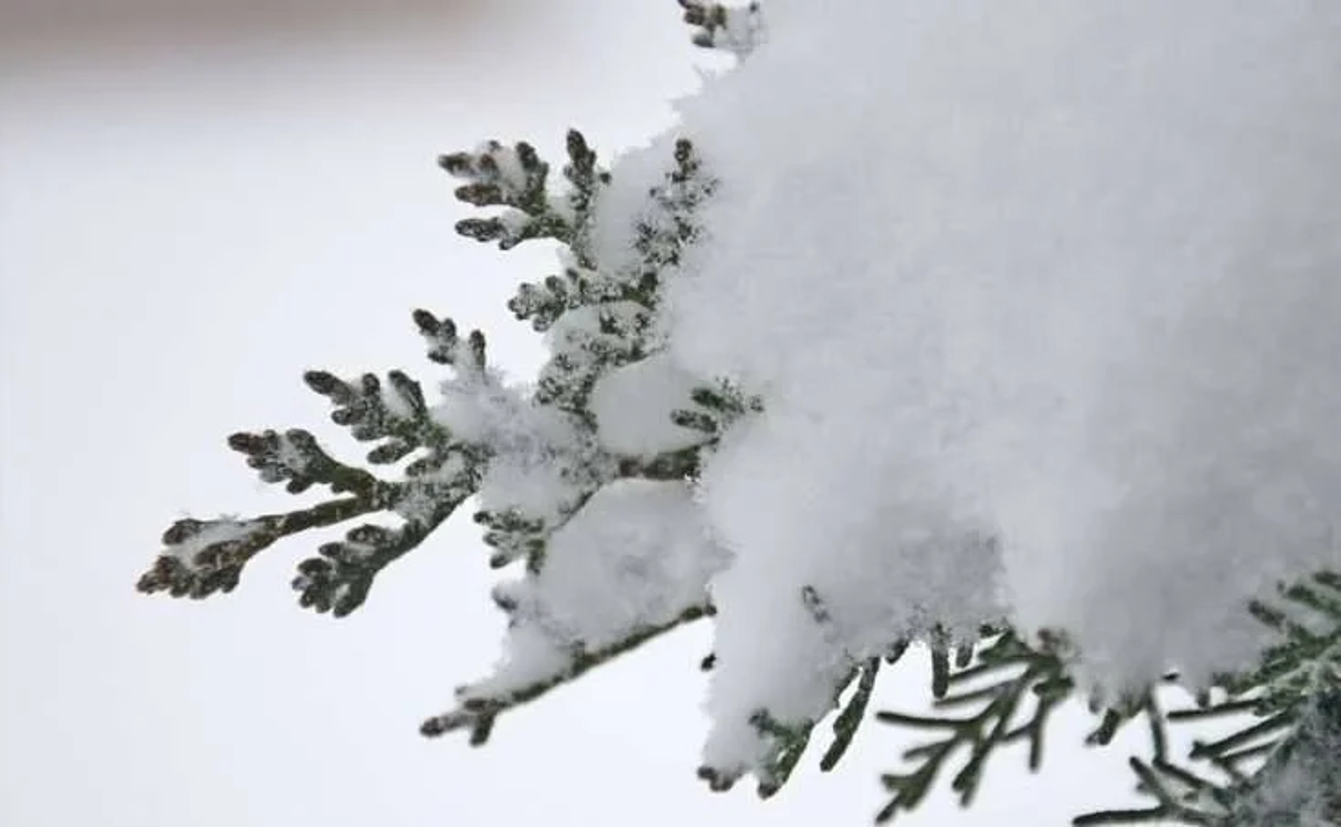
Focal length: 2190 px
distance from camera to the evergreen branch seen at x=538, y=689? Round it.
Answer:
around 22 cm
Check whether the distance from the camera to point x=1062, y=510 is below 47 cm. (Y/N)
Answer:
Y
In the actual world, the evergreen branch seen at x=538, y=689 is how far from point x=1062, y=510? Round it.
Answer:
around 6 cm
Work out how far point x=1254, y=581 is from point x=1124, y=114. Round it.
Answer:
around 5 cm
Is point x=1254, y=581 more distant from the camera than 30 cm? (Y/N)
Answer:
N
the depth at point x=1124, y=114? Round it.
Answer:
around 21 cm
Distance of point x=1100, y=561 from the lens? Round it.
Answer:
around 19 cm
